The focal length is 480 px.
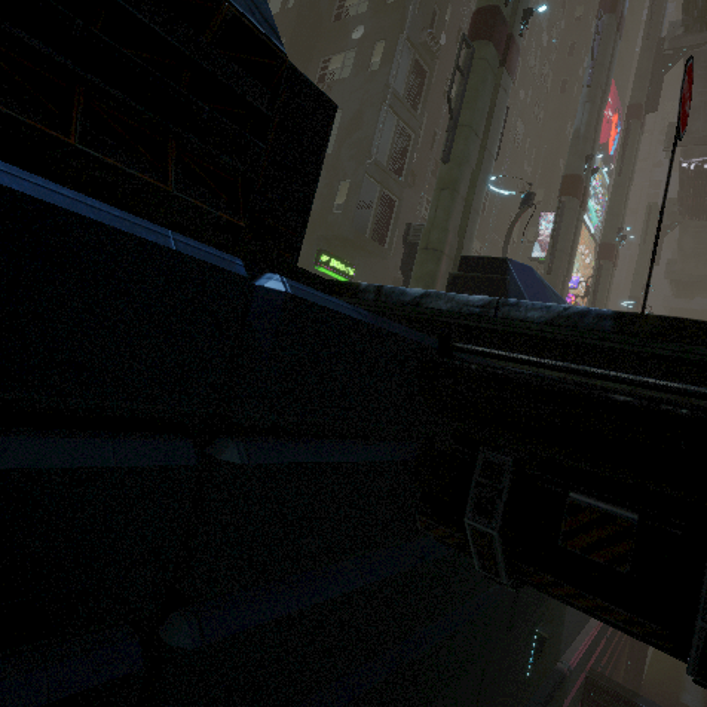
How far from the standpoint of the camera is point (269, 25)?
2.86 meters

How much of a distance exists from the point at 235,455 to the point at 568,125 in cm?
4103

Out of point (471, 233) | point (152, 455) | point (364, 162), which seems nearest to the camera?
point (152, 455)

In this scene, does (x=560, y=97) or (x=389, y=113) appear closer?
(x=389, y=113)

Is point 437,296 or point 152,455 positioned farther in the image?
point 437,296

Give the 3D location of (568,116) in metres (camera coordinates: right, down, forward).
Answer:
(16.01, -17.85, 35.04)

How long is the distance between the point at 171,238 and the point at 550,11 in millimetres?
42276

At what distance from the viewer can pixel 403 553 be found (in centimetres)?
440

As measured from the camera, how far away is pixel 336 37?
19.8 m

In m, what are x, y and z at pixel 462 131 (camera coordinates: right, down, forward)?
(2.98, -6.14, 12.74)

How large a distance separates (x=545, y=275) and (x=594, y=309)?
2069 cm

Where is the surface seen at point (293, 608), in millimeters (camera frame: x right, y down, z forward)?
(-391, 1600, 3151)

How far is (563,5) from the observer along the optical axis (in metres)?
35.1

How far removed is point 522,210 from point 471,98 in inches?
191

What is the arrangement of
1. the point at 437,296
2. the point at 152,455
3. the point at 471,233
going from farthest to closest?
the point at 471,233 → the point at 437,296 → the point at 152,455

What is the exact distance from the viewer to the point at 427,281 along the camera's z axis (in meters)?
12.7

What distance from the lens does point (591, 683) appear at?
13918mm

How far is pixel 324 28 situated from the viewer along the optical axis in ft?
66.8

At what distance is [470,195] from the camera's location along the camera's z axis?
13.8m

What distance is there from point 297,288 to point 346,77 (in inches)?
780

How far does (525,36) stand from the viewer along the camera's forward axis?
101 ft

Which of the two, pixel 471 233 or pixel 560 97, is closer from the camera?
pixel 471 233

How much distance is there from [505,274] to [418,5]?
1637 cm
